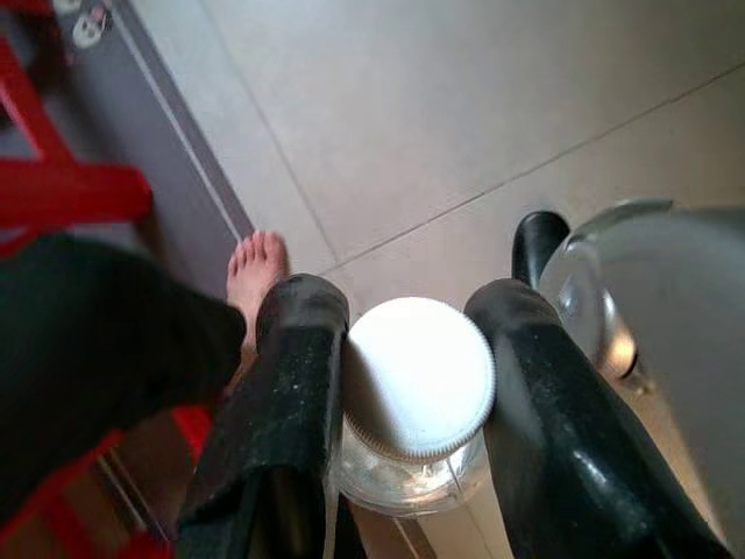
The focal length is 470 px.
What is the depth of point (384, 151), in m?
0.623
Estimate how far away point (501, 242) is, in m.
0.612
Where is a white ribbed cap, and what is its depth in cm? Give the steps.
Pixel: (417, 381)
Edge pixels: (419, 298), (419, 461)
Span in the image = 461 - 298 = 163 px
Actual span ≈ 2.7 cm
Distance from the camera = focal length · actual span / span in the image = 470 · 2.7 / 163 = 7.8 cm
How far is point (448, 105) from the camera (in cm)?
59.5
